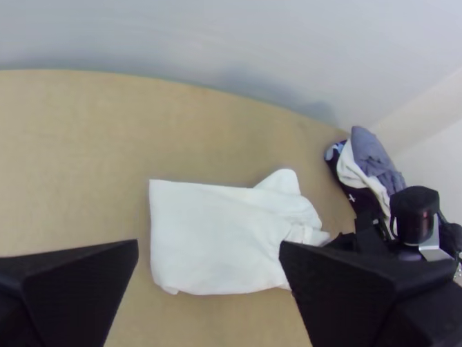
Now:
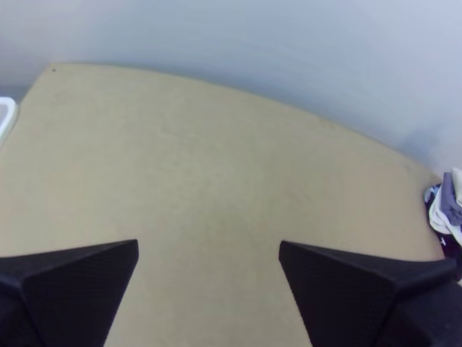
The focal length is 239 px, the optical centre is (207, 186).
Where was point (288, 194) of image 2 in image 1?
[145, 173]
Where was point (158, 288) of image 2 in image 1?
hidden
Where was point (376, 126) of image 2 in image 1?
[263, 86]
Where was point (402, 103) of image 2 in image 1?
[292, 61]
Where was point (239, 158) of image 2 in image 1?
[94, 145]
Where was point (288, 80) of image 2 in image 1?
[153, 53]
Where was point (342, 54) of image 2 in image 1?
[210, 18]
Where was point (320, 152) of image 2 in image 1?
[187, 123]
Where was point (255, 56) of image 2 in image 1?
[114, 35]
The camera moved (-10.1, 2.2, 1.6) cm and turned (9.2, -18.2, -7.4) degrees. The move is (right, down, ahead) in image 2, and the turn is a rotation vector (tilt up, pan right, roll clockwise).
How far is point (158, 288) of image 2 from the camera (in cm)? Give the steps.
Same point in image 1: hidden, so can't triangulate
Estimated depth ≈ 24.9 cm
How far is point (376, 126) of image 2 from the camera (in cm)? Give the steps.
Same point in image 1: (263, 86)
Lens distortion: too large to triangulate
Estimated depth ≈ 49.6 cm
